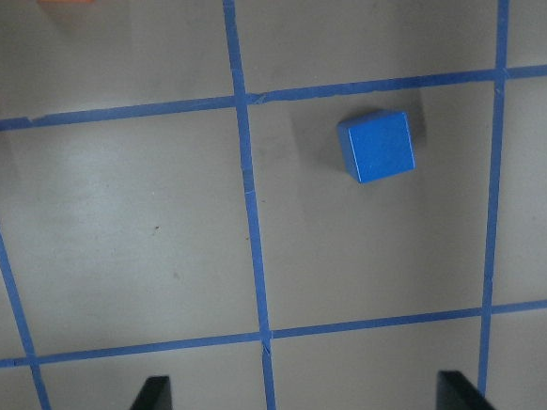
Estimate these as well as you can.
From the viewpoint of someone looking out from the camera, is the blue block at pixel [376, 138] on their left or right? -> right
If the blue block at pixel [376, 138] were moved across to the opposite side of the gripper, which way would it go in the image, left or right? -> left
